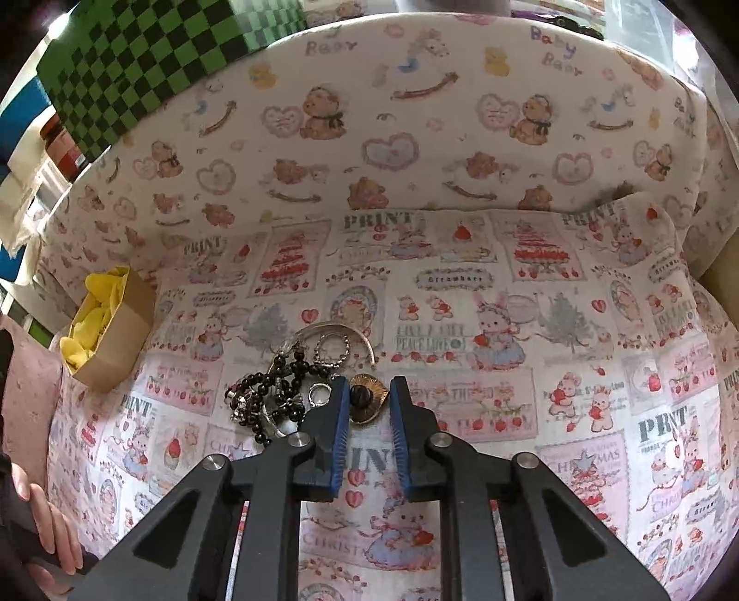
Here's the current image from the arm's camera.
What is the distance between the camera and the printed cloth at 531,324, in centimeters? Estimated at 13.5 cm.
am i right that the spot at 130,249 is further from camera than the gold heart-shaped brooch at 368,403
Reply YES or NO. YES
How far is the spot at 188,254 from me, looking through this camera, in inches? Estimated at 9.4 in.
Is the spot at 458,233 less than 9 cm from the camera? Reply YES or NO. NO
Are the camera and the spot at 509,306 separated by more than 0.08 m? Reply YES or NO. YES
